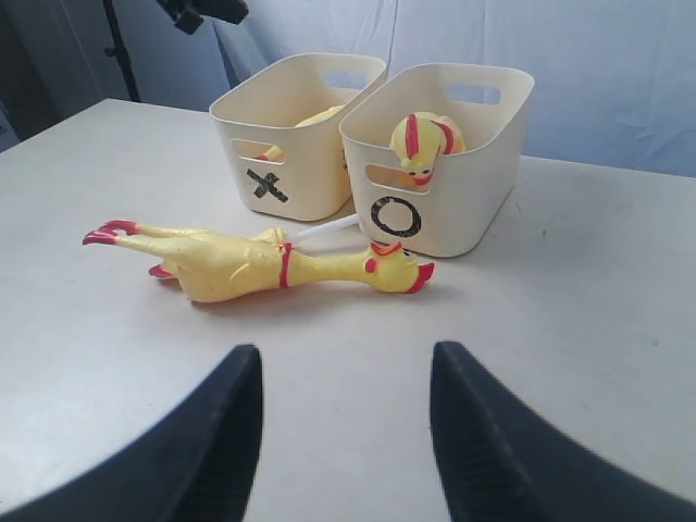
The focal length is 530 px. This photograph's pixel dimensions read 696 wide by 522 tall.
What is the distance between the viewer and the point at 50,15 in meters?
1.49

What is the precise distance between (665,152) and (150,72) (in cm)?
121.6

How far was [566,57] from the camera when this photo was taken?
0.82 meters

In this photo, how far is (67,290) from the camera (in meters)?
0.66

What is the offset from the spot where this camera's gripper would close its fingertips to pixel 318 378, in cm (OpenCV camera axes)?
(-2.7, 10.3, 39.2)

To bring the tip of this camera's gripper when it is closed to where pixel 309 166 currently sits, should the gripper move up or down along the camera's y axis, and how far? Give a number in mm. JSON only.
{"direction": "up", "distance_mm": 119}

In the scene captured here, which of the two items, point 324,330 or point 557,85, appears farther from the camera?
point 557,85

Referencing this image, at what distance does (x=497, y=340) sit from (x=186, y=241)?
0.33 metres

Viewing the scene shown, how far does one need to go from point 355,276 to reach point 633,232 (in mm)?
335

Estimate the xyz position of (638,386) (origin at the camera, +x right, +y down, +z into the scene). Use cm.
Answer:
(25.4, 12.9, 46.9)

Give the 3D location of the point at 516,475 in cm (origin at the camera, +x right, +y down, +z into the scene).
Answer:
(2.2, 3.0, 6.9)

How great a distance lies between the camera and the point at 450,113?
0.77 metres

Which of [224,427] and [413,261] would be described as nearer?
[224,427]

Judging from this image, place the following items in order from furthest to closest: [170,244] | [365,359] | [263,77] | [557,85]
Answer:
1. [557,85]
2. [263,77]
3. [170,244]
4. [365,359]

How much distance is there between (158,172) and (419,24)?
1.649 ft

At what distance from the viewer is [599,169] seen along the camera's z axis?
2.461 ft

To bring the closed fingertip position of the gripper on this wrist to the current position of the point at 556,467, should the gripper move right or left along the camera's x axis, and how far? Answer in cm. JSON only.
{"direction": "right", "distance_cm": 2.8}

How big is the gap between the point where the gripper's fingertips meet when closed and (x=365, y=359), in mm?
414

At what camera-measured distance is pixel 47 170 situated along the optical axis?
3.079 ft

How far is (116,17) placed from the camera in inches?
50.86

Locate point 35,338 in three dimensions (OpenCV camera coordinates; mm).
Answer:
(-345, 112, 600)

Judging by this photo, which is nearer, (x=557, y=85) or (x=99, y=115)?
(x=557, y=85)

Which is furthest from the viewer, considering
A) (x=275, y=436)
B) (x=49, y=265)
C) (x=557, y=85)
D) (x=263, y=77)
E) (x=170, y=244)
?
(x=557, y=85)

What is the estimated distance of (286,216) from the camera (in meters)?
0.73

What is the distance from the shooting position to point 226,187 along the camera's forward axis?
821mm

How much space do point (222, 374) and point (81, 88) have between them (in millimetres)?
1762

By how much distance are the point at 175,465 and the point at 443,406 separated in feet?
0.18
